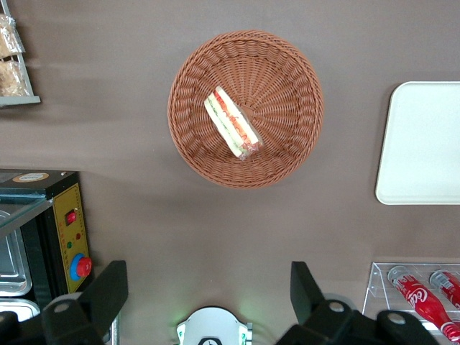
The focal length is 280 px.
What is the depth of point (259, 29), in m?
0.529
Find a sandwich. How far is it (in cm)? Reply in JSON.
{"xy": [232, 123], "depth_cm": 48.9}
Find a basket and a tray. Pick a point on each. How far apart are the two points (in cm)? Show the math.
Basket: at (280, 155), depth: about 58.0 cm
Tray: at (422, 143), depth: about 59.3 cm
Offset across the image: about 30.8 cm
Depth offset = 59.3 - 58.0 = 1.3 cm
Straight-line distance = sqrt(offset across the image^2 + depth offset^2) = sqrt(30.8^2 + 1.3^2) = 30.8 cm
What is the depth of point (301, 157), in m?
0.546
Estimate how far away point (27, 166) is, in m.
0.614
